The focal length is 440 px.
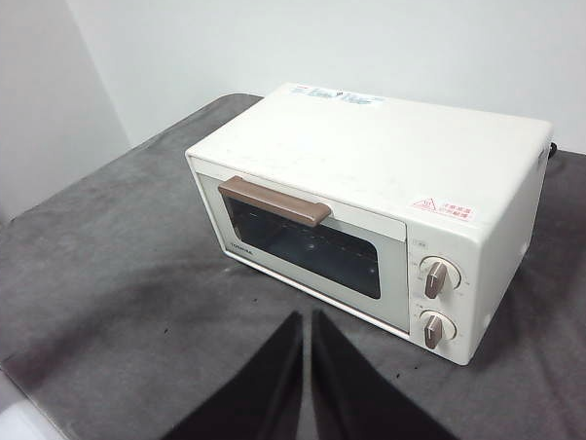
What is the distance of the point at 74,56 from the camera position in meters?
1.505

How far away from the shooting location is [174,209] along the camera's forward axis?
0.804 metres

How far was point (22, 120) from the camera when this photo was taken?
4.750ft

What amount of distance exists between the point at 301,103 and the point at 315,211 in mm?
218

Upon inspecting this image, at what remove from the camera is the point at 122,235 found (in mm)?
772

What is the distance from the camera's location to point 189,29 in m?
1.141

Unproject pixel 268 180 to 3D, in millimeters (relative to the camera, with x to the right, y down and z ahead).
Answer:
(-26, -42, 467)

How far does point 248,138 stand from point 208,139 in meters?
0.052

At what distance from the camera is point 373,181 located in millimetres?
424

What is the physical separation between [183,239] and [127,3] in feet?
2.790

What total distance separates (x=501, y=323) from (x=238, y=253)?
0.355 metres

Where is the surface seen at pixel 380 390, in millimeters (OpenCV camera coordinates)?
(16, 31, 80)

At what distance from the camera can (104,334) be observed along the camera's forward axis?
603mm

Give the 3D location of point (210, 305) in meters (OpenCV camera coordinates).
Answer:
(-0.113, 0.118, 0.610)

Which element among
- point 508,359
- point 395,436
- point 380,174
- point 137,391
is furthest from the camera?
point 137,391

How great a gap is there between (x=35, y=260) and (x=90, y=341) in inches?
9.70

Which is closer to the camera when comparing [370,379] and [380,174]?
[370,379]

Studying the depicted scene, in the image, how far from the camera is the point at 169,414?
496 mm

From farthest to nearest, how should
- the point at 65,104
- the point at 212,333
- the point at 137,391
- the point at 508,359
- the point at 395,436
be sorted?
the point at 65,104
the point at 212,333
the point at 137,391
the point at 508,359
the point at 395,436

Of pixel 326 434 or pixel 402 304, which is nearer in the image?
pixel 326 434

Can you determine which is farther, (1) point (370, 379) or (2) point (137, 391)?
(2) point (137, 391)

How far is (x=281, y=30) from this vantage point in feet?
3.134
